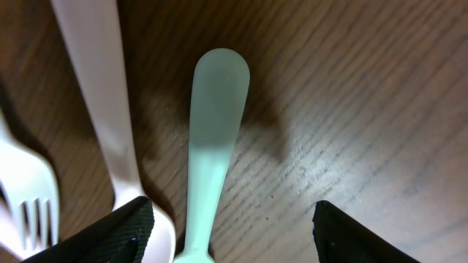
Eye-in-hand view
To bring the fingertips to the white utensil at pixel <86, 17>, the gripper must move 55 millimetres to the left, 73 millimetres up and 27 millimetres forward.
